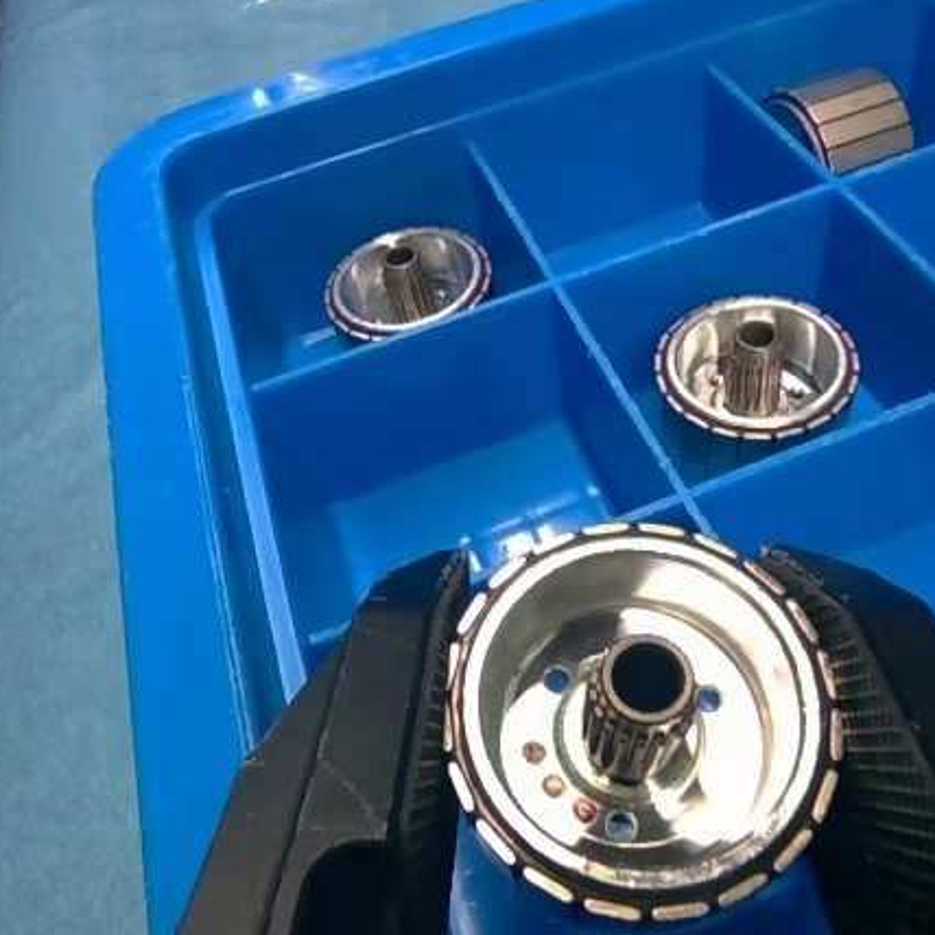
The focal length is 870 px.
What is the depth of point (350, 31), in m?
0.29
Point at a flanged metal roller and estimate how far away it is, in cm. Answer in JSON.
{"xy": [645, 730], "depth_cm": 7.5}
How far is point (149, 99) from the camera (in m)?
0.28
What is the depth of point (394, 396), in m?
0.16
